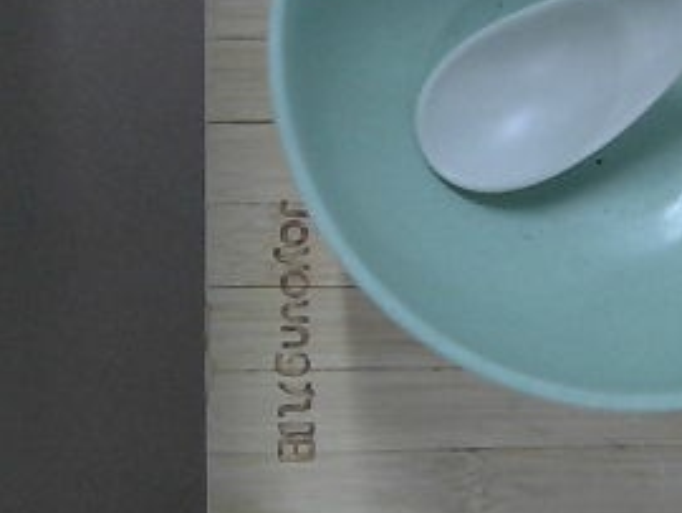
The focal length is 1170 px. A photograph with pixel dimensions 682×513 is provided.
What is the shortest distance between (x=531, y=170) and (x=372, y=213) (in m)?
0.039

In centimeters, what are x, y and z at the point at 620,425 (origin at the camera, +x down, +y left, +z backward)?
(4.7, -7.7, -31.8)

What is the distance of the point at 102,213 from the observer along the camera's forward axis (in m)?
0.337

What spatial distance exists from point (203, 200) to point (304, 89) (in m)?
0.115

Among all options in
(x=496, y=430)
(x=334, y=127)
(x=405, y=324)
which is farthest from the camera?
(x=496, y=430)

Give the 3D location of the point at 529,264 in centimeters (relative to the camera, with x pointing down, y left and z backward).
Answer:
(0.2, -4.1, -25.6)

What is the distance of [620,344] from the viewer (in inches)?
9.10

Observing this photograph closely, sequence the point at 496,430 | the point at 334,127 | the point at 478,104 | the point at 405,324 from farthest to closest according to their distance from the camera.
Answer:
the point at 496,430 > the point at 478,104 > the point at 334,127 > the point at 405,324

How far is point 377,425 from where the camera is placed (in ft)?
1.062

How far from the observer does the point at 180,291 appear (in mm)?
335

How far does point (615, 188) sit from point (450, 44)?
0.050m

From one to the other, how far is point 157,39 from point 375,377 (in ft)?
0.369

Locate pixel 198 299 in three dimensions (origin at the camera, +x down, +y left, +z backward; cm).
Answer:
(1.2, 3.9, -33.5)

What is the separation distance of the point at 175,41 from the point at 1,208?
67mm

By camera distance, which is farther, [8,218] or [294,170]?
[8,218]

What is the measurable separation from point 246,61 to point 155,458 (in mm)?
113

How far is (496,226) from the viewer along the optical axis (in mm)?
260

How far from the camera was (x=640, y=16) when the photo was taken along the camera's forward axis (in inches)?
9.57

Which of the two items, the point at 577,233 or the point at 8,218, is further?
the point at 8,218

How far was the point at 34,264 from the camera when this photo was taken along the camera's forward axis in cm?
33.9

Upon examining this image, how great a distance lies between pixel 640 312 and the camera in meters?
0.241

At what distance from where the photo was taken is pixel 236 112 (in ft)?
1.068
